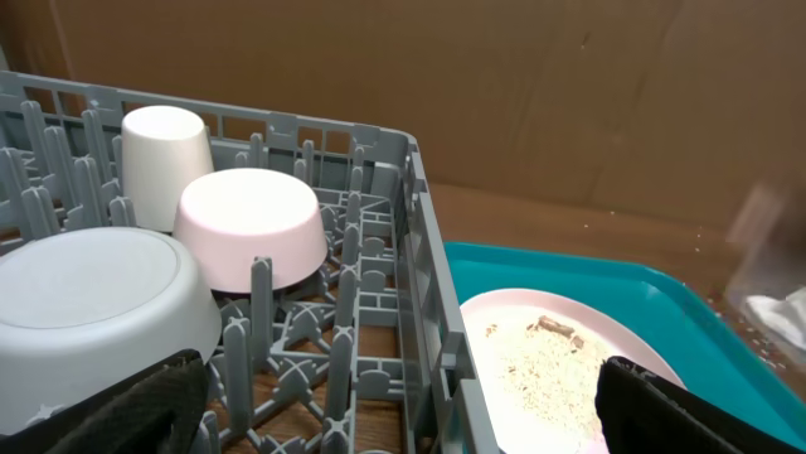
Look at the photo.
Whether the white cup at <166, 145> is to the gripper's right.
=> No
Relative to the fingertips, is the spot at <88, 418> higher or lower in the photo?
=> Lower
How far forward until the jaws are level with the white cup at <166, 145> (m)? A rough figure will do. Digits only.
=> 0.23
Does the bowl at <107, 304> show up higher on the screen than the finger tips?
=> Yes
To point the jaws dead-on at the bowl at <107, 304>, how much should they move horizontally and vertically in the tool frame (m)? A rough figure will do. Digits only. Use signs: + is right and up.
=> (-0.14, -0.05)
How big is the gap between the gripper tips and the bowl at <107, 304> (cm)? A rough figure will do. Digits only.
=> 18
